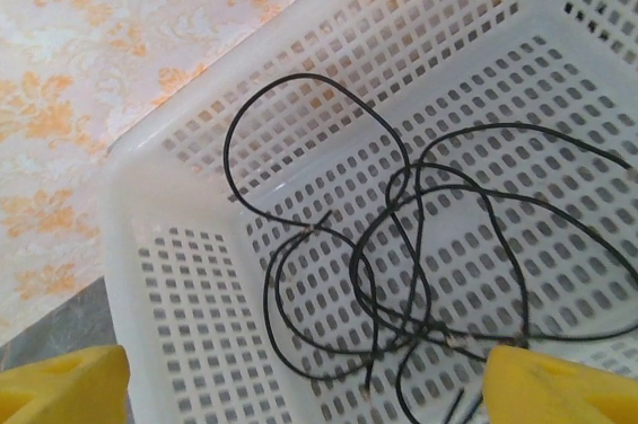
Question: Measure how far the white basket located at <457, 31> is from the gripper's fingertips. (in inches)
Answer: approx 10.9 inches

